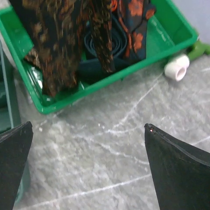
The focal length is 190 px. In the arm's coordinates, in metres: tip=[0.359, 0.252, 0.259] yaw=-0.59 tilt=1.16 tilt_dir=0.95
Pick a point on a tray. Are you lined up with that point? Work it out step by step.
Tray: at (115, 79)
Going straight down, the gripper lands at: (84, 148)
Error right in the picture: about 0.059 m
Error up in the picture: about 0.128 m
Picture right, in the arm's axes = (cos(yaw), sin(yaw)) = (cos(-0.59), sin(-0.59)) = (0.831, -0.556)
Picture up, in the arm's axes = (-sin(yaw), cos(yaw)) = (0.556, 0.831)
Move = error right * picture right + error up * picture up = 0.059 * (0.831, -0.556) + 0.128 * (0.556, 0.831) = (0.120, 0.074) m
Target = tip + move = (0.359, 0.252) + (0.120, 0.074) = (0.479, 0.326) m
Length of the move = sqrt(0.120^2 + 0.074^2) = 0.141 m
Lined up (within 0.02 m)? 0.141 >= 0.02, so no
